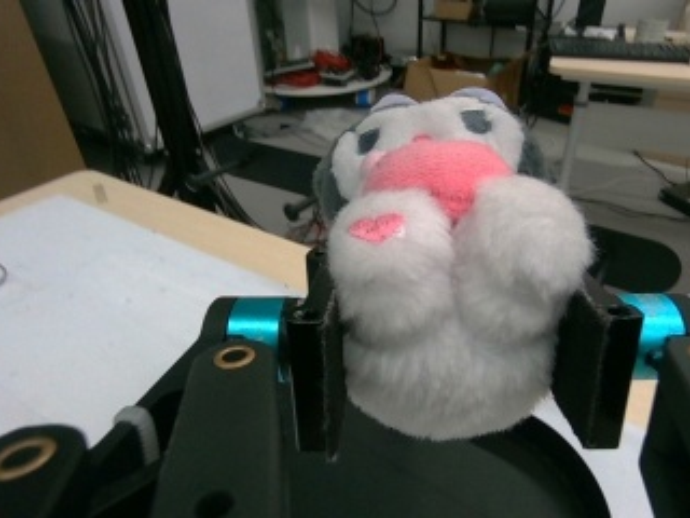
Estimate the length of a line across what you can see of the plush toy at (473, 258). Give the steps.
Physical span: about 4.3 cm
Edge pixels: (334, 281), (590, 240)
Apparent span = sqrt((590 - 334)^2 + (281 - 240)^2) = 259 px
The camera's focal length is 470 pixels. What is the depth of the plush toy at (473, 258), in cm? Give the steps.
Distance from the camera = focal length * physical span / apparent span = 470 * 4.3 / 259 = 7.8 cm
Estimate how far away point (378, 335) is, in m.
0.08
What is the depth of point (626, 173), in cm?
212.7
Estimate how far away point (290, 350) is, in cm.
7.5
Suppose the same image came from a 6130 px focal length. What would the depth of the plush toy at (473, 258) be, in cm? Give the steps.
Distance from the camera = focal length * physical span / apparent span = 6130 * 4.3 / 259 = 101.8 cm
